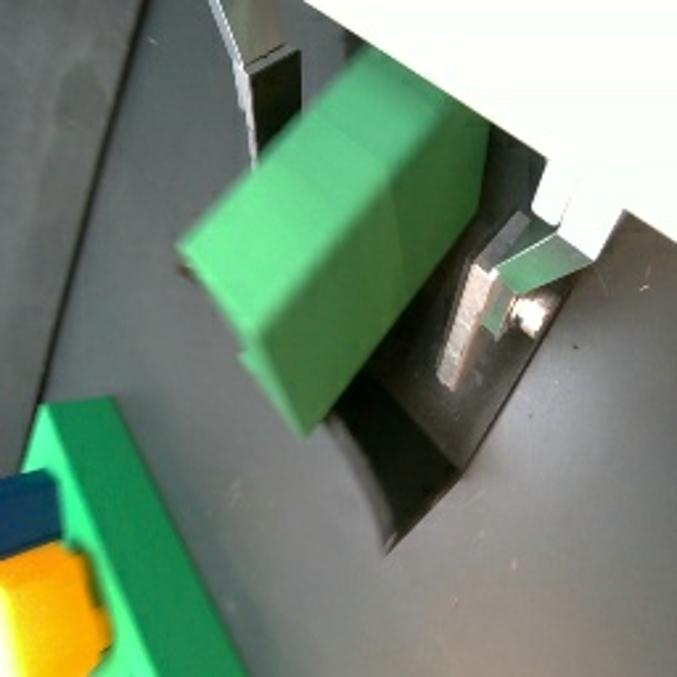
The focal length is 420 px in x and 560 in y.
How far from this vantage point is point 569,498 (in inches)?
6.37

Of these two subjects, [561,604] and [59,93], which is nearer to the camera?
[561,604]

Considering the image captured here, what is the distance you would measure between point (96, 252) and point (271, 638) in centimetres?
27.2

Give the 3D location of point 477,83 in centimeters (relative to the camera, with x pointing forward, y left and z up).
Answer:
(7.3, -2.6, 3.4)

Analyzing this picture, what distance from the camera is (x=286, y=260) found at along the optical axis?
4.18 inches

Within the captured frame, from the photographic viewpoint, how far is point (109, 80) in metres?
0.318

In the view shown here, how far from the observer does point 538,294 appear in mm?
161

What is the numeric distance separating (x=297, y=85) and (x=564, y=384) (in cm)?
13.6

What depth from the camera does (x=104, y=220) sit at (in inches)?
13.52

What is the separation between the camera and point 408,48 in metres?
0.080

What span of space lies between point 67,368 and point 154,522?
168mm

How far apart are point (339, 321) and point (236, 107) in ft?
0.600

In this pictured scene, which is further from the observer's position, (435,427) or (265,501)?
(265,501)

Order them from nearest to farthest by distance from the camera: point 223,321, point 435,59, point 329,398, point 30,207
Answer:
point 435,59 → point 329,398 → point 223,321 → point 30,207

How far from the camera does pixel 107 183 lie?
13.43 inches

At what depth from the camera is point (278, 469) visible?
0.794 ft

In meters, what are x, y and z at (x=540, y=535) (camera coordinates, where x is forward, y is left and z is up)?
(0.167, -0.085, -0.059)

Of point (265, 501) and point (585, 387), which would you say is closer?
point (585, 387)

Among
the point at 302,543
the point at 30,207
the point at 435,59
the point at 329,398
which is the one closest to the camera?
the point at 435,59

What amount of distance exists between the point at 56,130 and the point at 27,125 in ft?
0.066

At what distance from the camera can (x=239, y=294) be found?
0.343ft

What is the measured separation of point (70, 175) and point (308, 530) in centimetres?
29.1

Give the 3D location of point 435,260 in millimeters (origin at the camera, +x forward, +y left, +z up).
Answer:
(160, -40, 23)
